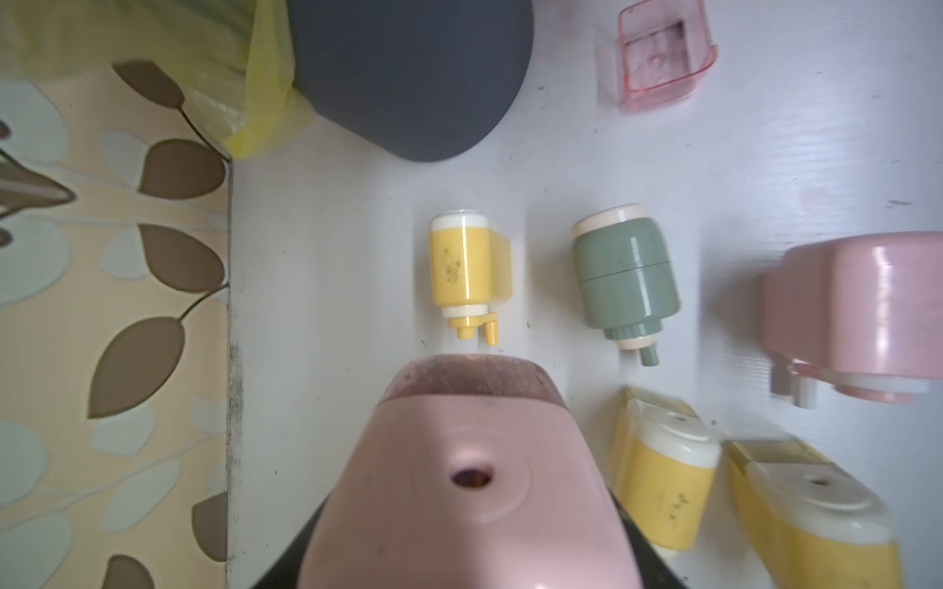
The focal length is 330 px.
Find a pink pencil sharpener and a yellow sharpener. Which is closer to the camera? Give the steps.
Pink pencil sharpener: at (852, 295), depth: about 15.4 cm
Yellow sharpener: at (469, 252), depth: about 22.6 cm
Depths: 15.4 < 22.6
Answer: pink pencil sharpener
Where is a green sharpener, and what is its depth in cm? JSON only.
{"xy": [620, 252], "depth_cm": 18.7}
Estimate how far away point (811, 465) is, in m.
0.189
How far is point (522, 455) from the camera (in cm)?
7.0
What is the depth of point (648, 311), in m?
0.187
